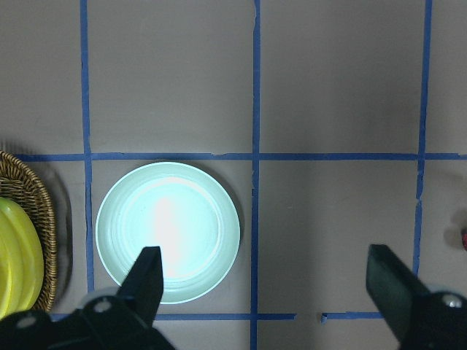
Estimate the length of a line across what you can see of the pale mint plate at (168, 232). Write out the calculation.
True size ≈ 20.1 cm
Edges: (102, 200), (234, 261)
Apparent size = sqrt((234 - 102)^2 + (261 - 200)^2) = 145 px
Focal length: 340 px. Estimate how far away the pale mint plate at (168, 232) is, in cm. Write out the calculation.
Depth = focal length * true size / apparent size = 340 * 20.1 / 145 = 47.1 cm
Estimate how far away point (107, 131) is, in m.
0.48
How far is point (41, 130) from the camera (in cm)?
48.0
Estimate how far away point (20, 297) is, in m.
0.43
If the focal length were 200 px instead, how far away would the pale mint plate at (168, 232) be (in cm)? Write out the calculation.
Depth = focal length * true size / apparent size = 200 * 20.1 / 145 = 27.7 cm
